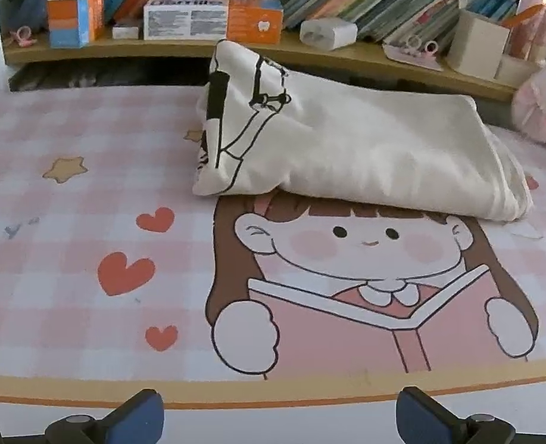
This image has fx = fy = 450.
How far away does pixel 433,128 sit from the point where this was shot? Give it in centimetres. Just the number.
34.7
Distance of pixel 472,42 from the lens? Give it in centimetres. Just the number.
44.7
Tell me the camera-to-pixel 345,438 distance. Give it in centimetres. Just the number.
17.7
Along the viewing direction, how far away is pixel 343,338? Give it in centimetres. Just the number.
22.3
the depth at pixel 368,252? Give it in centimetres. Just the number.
27.6
